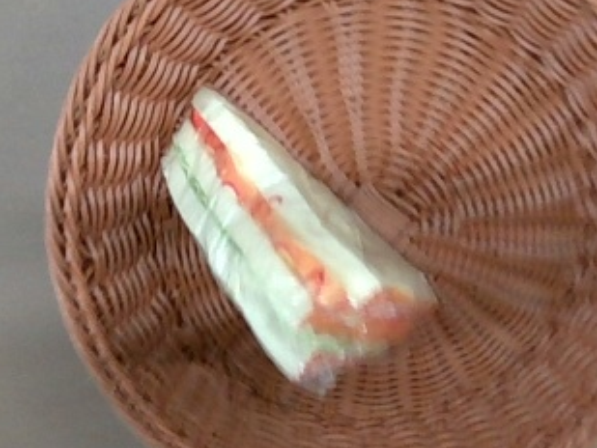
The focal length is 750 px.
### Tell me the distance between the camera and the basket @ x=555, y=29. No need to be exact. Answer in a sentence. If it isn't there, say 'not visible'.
The range from the camera to the basket @ x=555, y=29 is 33 centimetres.

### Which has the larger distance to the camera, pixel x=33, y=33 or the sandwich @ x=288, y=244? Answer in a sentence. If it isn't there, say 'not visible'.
Seen from the camera, of pixel x=33, y=33 and the sandwich @ x=288, y=244 the further one is pixel x=33, y=33.

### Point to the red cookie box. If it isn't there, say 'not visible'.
not visible

